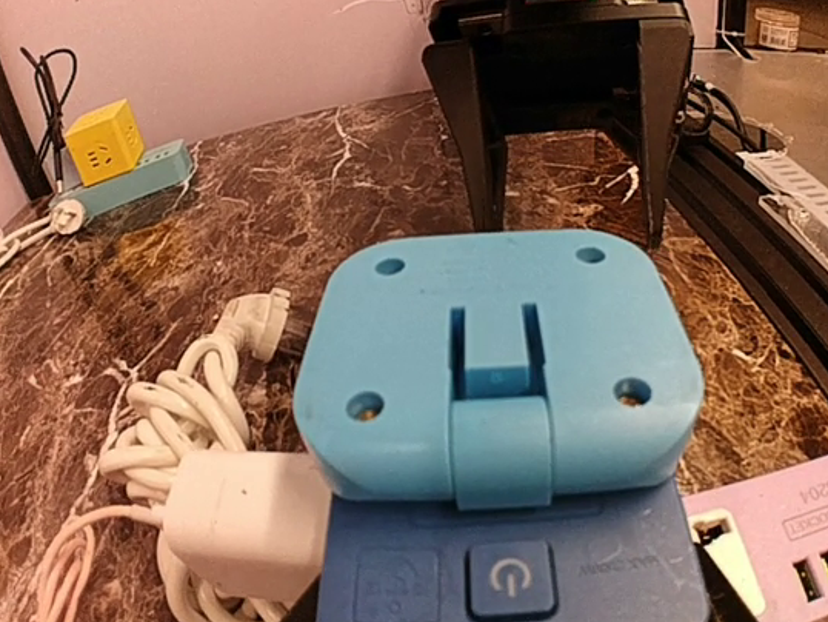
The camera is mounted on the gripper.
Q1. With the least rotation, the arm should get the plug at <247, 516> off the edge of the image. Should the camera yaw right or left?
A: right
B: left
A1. A

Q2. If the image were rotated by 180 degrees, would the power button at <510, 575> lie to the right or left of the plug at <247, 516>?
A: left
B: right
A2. A

